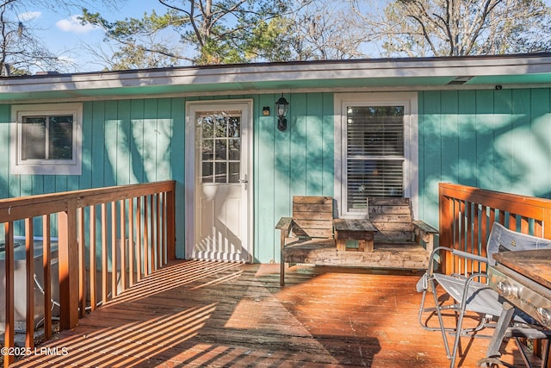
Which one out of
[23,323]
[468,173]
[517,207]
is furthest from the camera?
[468,173]

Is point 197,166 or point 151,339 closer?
point 151,339

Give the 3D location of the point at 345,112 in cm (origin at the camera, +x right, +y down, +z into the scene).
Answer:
(87, -89, 379)

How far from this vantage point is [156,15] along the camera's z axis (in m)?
8.95

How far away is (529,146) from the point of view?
3.49m

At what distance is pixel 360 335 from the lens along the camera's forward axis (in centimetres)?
217

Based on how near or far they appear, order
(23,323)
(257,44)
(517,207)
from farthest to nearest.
(257,44) → (23,323) → (517,207)

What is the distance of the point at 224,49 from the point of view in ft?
29.6

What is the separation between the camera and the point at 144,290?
9.67 ft

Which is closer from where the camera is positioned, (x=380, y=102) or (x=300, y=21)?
(x=380, y=102)

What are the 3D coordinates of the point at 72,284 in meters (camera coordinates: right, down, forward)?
(-1.51, 0.75, 2.27)

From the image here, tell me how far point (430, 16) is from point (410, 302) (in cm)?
997

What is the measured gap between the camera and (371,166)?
3.79 metres

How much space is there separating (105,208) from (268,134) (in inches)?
81.1

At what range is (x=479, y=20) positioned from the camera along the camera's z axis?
916 cm

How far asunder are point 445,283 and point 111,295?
10.7ft

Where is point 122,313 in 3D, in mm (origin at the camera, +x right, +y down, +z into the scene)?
(-1256, 1062, 2498)

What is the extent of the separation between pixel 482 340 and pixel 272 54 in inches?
355

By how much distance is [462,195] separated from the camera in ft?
9.54

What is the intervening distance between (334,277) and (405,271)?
0.89 m

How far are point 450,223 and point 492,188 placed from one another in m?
0.76

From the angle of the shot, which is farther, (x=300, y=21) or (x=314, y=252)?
(x=300, y=21)

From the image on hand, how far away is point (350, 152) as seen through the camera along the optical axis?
150 inches
